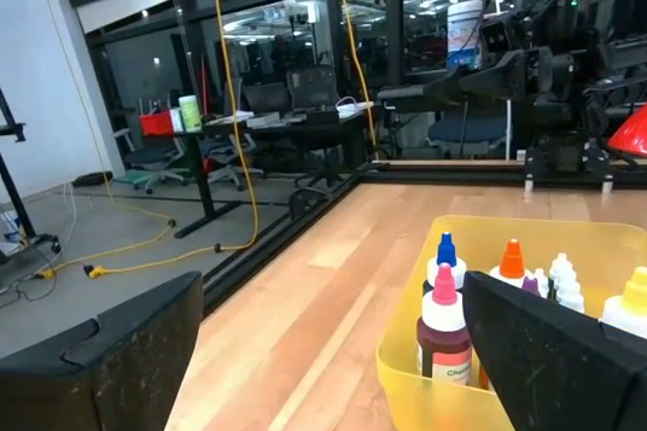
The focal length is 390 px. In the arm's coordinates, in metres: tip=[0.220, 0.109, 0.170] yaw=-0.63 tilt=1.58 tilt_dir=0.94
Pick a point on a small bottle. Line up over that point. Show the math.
Small bottle: pixel (633, 314)
Spot straight below the gripper: below the picture
Offset right in the picture ≈ 0.162 m
Offset up in the picture ≈ 0.086 m
Picture right, in the arm's axes = (cos(yaw), sin(yaw)) = (cos(-0.63), sin(-0.63)) = (0.808, -0.589)
Picture up, in the arm's axes = (-sin(yaw), cos(yaw)) = (0.589, 0.808)
Move = offset right × picture right + offset up × picture up = 0.162 × (0.808, -0.589) + 0.086 × (0.589, 0.808) = (0.182, -0.026) m
Goal = tip + move = (0.220, 0.109) + (0.182, -0.026) = (0.402, 0.083) m
Distance to move = √(0.182² + (-0.026)²) = 0.184 m
Lined up to begin with (within 0.02 m)? 0.184 ≥ 0.02, so no
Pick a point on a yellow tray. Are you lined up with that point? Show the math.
Yellow tray: pixel (437, 406)
Spot straight below the gripper: below the picture
Offset right in the picture ≈ 0.057 m
Offset up in the picture ≈ 0.090 m
Picture right, in the arm's axes = (cos(yaw), sin(yaw)) = (cos(-0.63), sin(-0.63)) = (0.808, -0.589)
Picture up, in the arm's axes = (-sin(yaw), cos(yaw)) = (0.589, 0.808)
Move = offset right × picture right + offset up × picture up = 0.057 × (0.808, -0.589) + 0.090 × (0.589, 0.808) = (0.099, 0.039) m
Goal = tip + move = (0.220, 0.109) + (0.099, 0.039) = (0.319, 0.148) m
Distance to move = √(0.099² + 0.039²) = 0.106 m
Lined up (within 0.02 m)? 0.106 ≥ 0.02, so no
